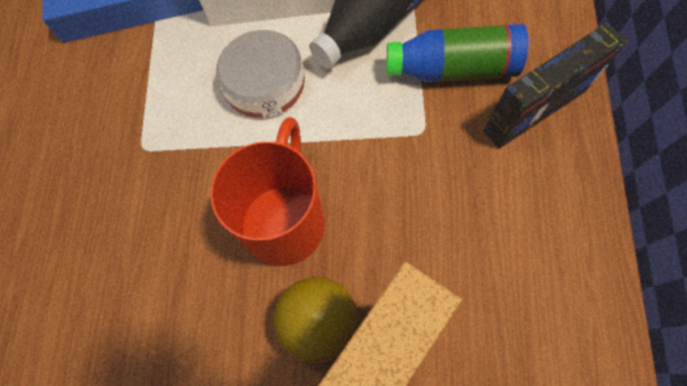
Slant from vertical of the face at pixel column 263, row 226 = 90°
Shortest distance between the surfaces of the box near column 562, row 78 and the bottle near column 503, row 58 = 2.1 centimetres
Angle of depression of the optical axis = 68°
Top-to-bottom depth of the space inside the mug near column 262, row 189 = 8.7 centimetres
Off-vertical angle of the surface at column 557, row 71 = 90°
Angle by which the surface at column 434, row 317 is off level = 0°
